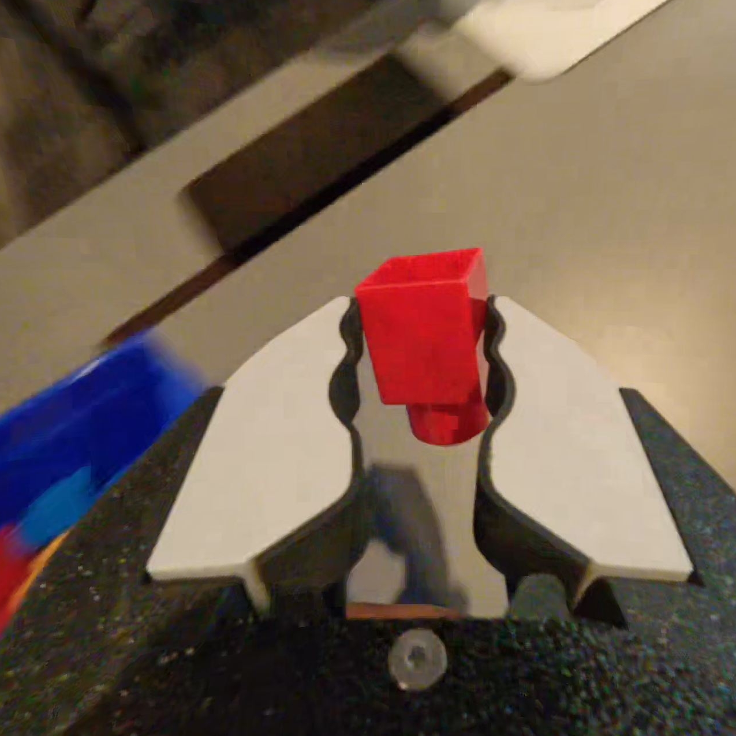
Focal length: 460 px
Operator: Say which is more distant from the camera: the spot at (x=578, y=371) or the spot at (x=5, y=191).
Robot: The spot at (x=5, y=191)
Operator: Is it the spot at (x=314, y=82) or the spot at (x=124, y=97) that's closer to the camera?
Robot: The spot at (x=314, y=82)
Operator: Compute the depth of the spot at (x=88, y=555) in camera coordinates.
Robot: Roughly 7.0 cm
